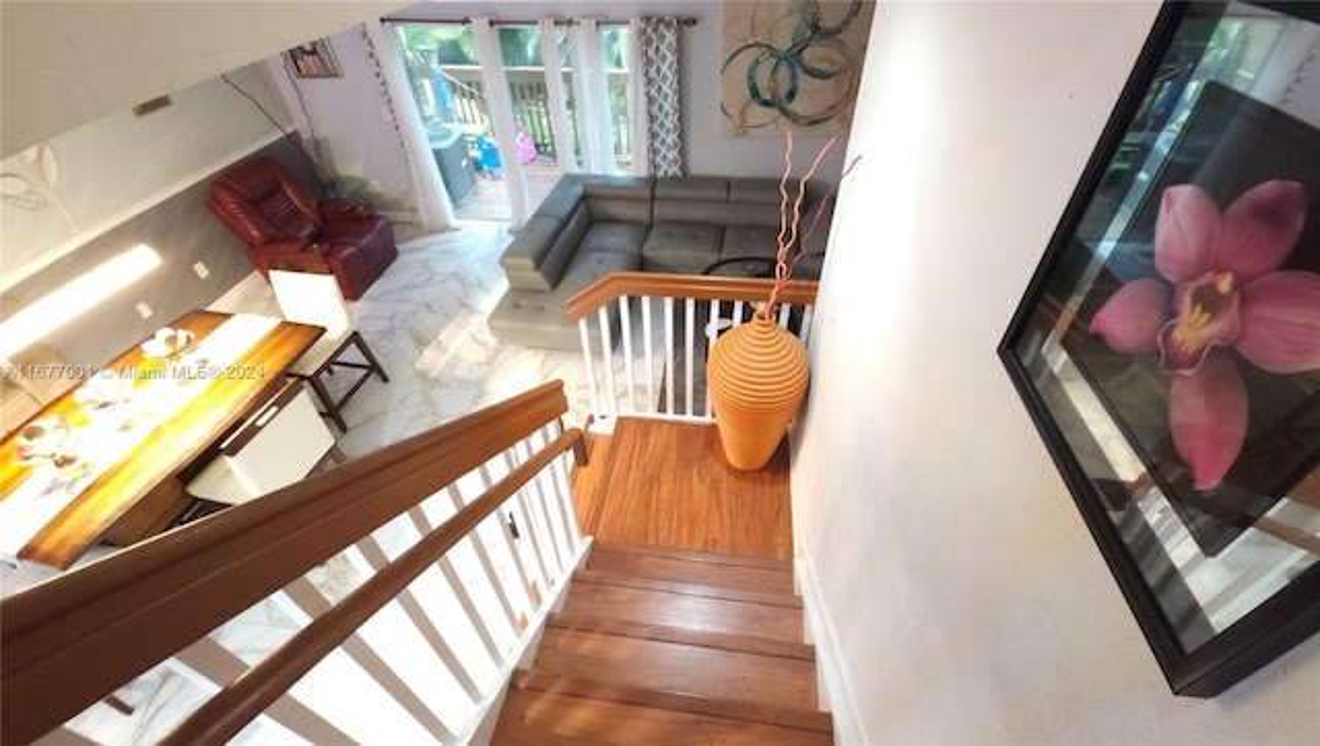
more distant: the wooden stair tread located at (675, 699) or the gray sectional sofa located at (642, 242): the gray sectional sofa
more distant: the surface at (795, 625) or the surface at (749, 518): the surface at (749, 518)
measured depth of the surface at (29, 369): 3.78 m
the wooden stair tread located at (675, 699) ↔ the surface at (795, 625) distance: 0.61 m
